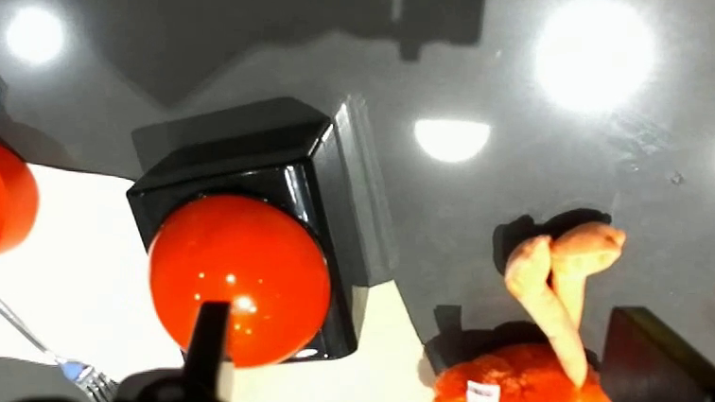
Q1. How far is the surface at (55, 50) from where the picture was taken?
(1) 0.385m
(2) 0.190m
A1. 1

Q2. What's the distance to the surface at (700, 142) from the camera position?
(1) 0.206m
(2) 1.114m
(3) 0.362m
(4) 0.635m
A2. 3

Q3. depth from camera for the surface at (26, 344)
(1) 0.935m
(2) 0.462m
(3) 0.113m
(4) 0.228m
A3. 2

